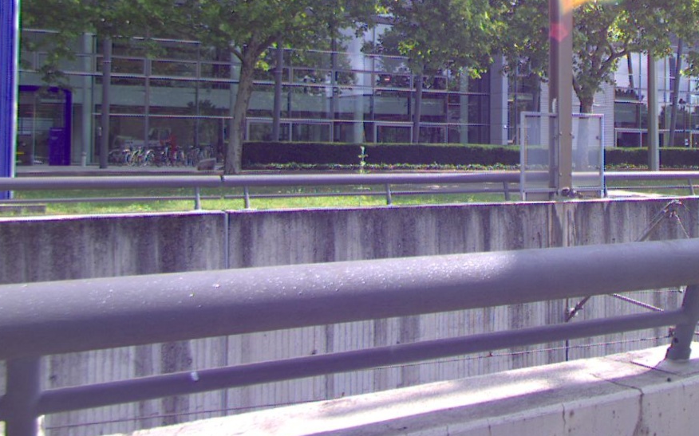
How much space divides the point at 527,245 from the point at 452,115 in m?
51.2

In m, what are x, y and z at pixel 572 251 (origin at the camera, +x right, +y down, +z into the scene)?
(3.41, 0.51, 11.79)

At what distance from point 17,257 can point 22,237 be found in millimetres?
213

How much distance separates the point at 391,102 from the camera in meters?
55.6

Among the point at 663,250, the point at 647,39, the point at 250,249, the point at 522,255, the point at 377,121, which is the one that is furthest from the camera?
the point at 377,121

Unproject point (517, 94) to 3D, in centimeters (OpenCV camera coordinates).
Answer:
(1105, -777, 5041)

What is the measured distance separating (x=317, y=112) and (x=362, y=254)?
47606 millimetres

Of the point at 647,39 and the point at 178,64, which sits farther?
the point at 178,64

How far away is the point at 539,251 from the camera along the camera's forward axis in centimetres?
1150

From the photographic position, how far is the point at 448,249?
429 inches

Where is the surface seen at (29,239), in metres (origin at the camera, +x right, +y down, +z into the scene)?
(-3.31, 0.18, 8.96)

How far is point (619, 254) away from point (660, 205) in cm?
115

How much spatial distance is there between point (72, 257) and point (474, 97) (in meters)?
46.1

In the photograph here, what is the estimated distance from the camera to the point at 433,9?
22966mm

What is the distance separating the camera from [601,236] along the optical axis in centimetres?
1196

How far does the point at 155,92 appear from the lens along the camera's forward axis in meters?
49.7

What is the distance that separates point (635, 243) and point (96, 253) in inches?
311

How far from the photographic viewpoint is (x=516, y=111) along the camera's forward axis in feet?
179

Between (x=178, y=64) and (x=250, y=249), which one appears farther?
(x=178, y=64)

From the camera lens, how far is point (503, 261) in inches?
445

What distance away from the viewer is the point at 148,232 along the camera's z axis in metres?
9.41

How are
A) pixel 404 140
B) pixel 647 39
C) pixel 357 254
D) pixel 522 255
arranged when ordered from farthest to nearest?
pixel 404 140 → pixel 647 39 → pixel 522 255 → pixel 357 254

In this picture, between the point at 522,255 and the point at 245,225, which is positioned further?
the point at 522,255
